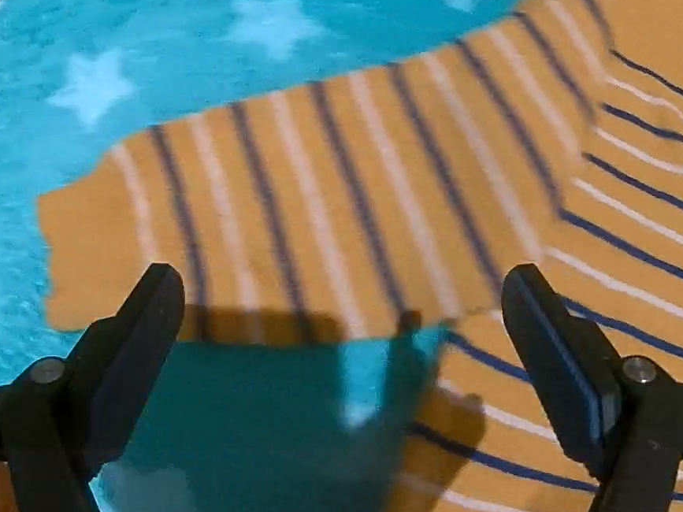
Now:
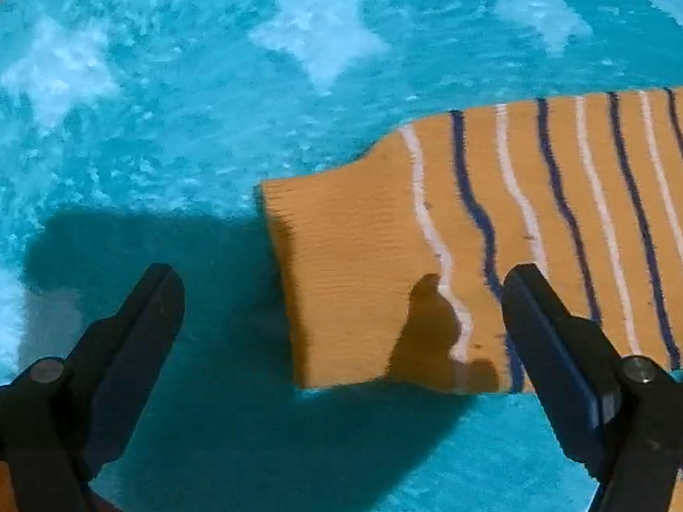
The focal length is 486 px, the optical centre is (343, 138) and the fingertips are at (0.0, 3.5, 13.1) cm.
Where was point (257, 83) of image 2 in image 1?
[50, 132]
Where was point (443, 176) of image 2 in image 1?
[155, 176]
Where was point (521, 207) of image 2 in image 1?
[216, 192]
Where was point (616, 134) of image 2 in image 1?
[325, 116]
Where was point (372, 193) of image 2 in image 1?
[101, 195]
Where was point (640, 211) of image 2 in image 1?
[357, 180]
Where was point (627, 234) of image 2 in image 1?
[338, 202]
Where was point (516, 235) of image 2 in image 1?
[210, 214]
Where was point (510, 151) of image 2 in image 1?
[210, 148]
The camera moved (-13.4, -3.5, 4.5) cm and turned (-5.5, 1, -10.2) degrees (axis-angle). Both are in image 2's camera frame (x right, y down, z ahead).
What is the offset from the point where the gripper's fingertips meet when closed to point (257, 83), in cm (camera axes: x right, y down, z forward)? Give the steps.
In image 1: (50, 132)
Lens distortion: too large to triangulate
Depth by eye ≈ 19.2 cm
Right of the camera = (x − centre x) × depth ÷ focal length = (257 − 343) × 19.2 ÷ 486 = -3.4 cm
Down from the camera = (y − centre y) × depth ÷ focal length = (83 − 138) × 19.2 ÷ 486 = -2.2 cm
From the fingertips = (right, down, depth) − fingertips = (-3.4, -2.2, 19.2) − (0.0, 3.5, 13.1) = (-3.4, -5.7, 6.1) cm
Between the fingers? no
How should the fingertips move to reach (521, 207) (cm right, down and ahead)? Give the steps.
In image 1: (216, 192)
Lens distortion: small
With the camera's turn undone = (216, 192) rotated by (5.5, -1, 10.2) degrees = (204, 121)
Disparity in x = 204 − 521 = -317 px
Pixels from centre = 204 − 343 = -139 px
Depth = (focal length × move right − pixels from centre × move ahead) ÷ disparity = (486 × (-13.4) − (-139) × 4.5) ÷ (-317) = (-6512.4 − (-625.5)) ÷ (-317) = -5886.9 ÷ (-317) = 18.6 cm
Right of the camera ≈ 7.2 cm
Down from the camera ≈ 2.8 cm
From the fingertips = (right, down, depth) − fingertips = (7.2, 2.8, 18.6) − (0.0, 3.5, 13.1) = (7.2, -0.7, 5.5) cm
Between the fingers? no
